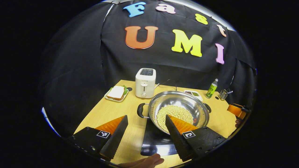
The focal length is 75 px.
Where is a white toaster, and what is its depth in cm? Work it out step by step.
Pixel: (145, 83)
Edges: (135, 82), (155, 84)
Span in pixels = √((155 - 135)² + (84 - 82)²) = 20 px
Actual span ≈ 12.0 cm
Depth = focal length × actual span / span in pixels = 75 × 12.0 / 20 = 45.0 cm
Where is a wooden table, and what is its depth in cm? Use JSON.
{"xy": [104, 114], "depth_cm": 33.7}
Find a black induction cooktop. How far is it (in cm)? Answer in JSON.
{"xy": [155, 141], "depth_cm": 21.4}
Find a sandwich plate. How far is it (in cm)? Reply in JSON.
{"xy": [116, 93], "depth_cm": 47.8}
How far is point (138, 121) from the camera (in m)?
0.325
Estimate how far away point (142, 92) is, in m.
0.465
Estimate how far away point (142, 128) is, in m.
0.286
